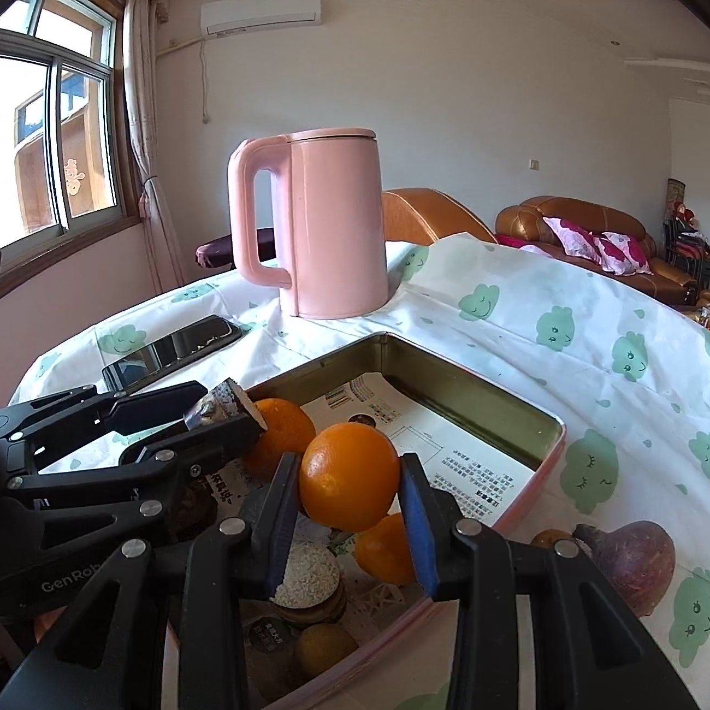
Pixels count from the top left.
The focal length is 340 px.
1. Which item is bigger in physical size, the orange @ (350, 467) or the pink kettle?
the pink kettle
2. From where the camera sits, is the orange @ (350, 467) closer or farther than the pink kettle?
closer
3. Does the orange @ (350, 467) need to move down or up in the image so that it reaches the pink kettle?
up
